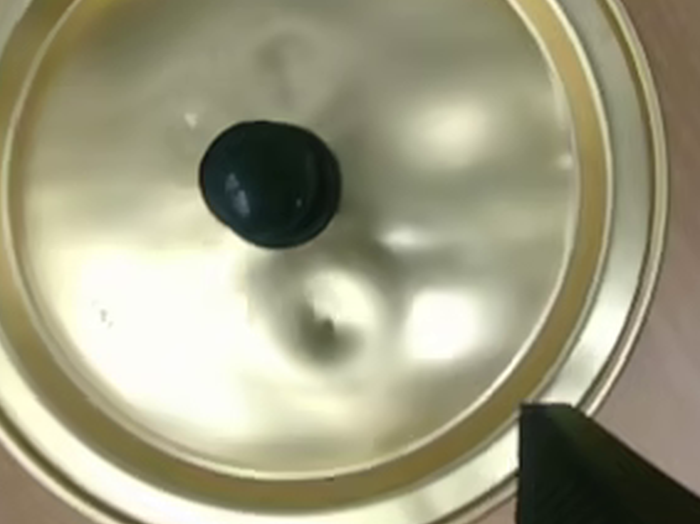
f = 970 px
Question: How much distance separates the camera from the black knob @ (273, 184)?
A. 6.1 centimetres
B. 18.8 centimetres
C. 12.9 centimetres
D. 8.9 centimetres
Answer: B.

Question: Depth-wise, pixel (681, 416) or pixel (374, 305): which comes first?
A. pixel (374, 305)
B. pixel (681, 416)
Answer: A.

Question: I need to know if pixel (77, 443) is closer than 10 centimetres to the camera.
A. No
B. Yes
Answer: A.

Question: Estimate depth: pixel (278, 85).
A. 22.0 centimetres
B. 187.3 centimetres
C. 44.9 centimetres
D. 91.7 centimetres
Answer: A.

